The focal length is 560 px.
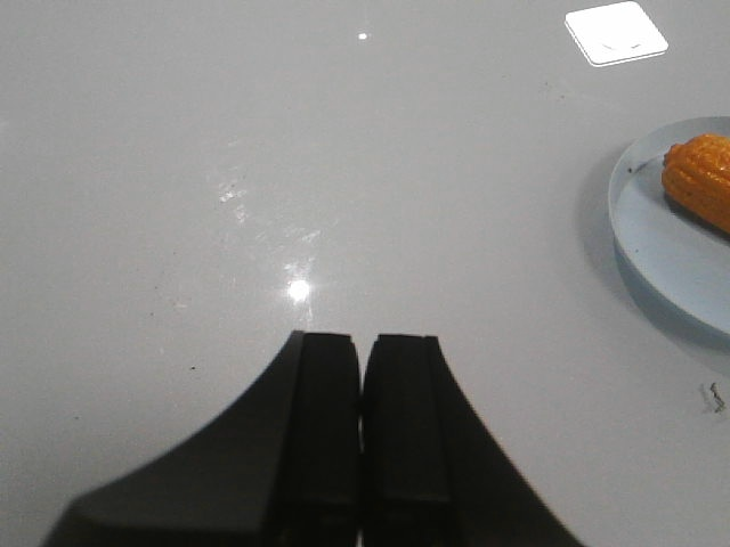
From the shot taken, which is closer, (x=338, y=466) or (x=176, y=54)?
(x=338, y=466)

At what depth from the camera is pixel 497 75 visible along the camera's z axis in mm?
482

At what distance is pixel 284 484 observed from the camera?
0.238ft

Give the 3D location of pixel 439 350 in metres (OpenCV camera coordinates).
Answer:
(0.014, 0.020, 0.108)

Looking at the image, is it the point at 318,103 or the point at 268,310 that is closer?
the point at 268,310

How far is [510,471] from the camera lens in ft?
0.25

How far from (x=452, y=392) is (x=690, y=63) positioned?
491 millimetres

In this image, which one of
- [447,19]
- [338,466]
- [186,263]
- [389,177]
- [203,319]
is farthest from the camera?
[447,19]

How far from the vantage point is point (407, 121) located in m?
0.46

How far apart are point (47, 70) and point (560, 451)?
0.54 meters

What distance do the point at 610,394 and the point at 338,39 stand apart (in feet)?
1.25

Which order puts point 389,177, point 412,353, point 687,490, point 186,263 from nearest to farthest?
point 412,353, point 687,490, point 186,263, point 389,177

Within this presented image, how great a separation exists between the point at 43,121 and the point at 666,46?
0.54 metres

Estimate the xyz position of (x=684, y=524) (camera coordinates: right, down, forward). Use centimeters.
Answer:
(16.4, 14.2, 28.9)

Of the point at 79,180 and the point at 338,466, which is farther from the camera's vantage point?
the point at 79,180

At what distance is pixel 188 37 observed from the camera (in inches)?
21.42

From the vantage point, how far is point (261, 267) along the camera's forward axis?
1.288 feet

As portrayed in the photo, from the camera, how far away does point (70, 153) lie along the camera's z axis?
468 millimetres

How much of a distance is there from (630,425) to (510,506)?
0.29 m

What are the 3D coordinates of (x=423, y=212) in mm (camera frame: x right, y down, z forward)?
(42, -26, 408)

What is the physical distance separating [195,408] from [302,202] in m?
0.17

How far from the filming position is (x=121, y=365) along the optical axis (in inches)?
14.17

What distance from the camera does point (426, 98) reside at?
1.553 feet
